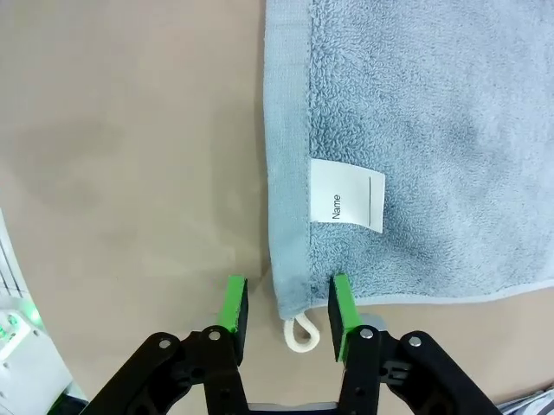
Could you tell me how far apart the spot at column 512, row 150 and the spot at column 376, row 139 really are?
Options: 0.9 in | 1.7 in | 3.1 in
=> 3.1 in
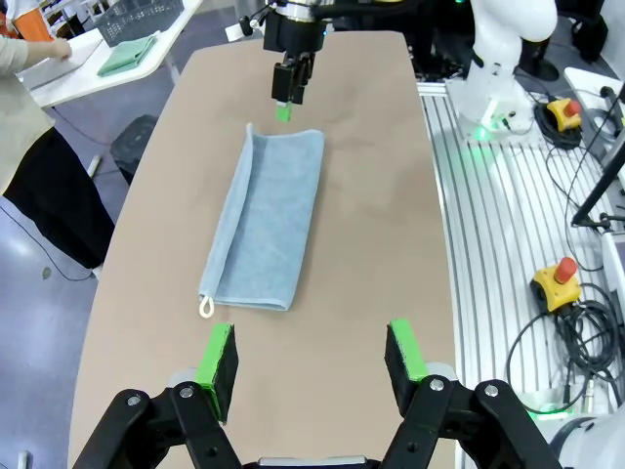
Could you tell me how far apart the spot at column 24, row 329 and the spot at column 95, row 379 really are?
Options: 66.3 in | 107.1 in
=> 66.3 in
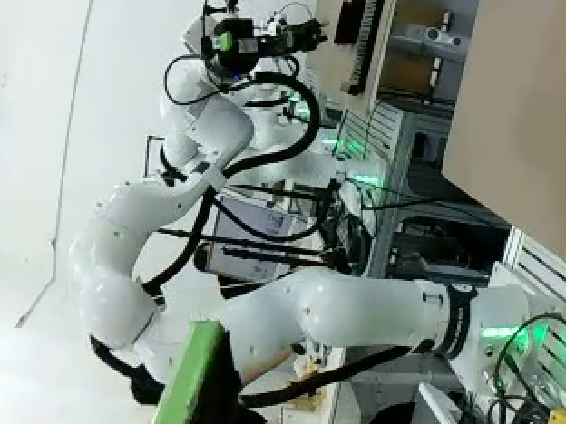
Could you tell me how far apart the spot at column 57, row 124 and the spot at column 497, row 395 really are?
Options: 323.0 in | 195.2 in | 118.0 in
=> 195.2 in
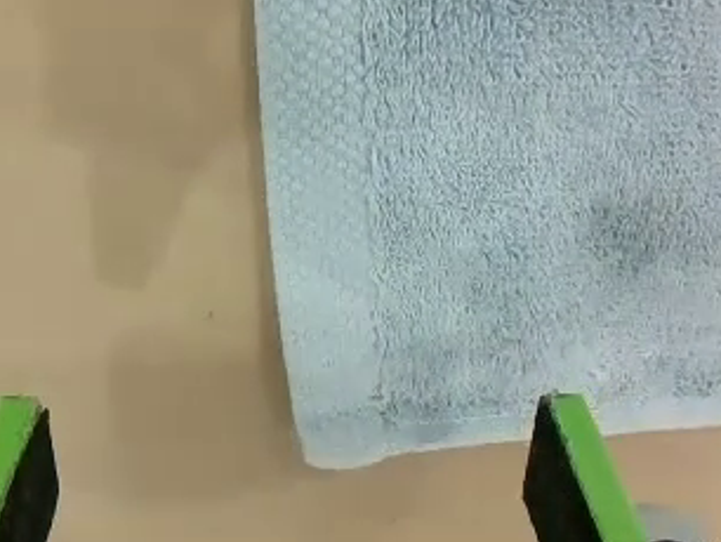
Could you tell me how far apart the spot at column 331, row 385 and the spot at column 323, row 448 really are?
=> 0.6 in
